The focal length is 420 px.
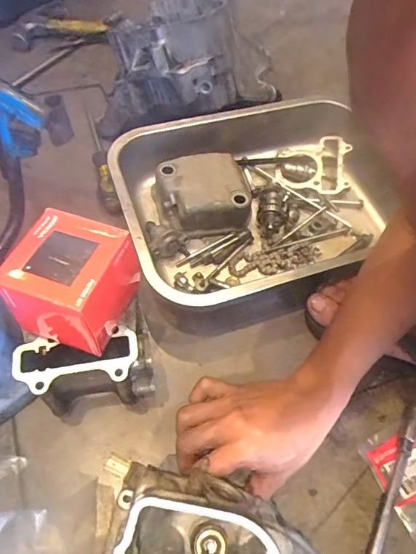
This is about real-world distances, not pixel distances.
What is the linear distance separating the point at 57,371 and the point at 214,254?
0.240 metres

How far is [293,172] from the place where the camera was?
0.591 m

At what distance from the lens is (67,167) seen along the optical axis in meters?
0.611

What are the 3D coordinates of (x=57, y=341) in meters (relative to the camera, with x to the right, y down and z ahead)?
(-0.125, 0.054, 0.352)

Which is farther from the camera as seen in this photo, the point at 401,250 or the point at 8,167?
the point at 8,167

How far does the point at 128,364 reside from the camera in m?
0.346

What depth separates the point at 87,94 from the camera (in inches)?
28.99

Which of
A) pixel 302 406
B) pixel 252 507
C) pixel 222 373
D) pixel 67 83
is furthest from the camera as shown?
pixel 67 83

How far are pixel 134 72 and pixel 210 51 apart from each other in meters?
0.112

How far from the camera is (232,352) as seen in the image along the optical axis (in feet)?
1.487

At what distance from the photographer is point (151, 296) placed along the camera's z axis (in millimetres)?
475

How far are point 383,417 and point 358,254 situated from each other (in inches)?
6.48

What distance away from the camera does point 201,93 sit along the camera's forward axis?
1.837 feet

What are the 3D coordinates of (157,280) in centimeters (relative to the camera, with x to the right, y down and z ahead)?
(-4.9, 0.4, 41.3)

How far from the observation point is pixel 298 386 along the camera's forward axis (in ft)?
1.207

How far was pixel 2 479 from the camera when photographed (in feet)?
1.218

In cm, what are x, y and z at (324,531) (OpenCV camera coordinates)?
(10.0, 21.9, 36.3)

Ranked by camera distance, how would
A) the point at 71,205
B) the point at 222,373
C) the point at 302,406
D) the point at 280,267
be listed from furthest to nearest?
the point at 71,205 → the point at 280,267 → the point at 222,373 → the point at 302,406

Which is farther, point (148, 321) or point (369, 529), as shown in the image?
point (148, 321)

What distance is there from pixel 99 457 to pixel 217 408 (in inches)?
4.68

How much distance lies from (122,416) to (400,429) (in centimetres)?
27.0

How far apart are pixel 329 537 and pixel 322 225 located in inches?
13.77

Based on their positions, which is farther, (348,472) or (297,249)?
(297,249)
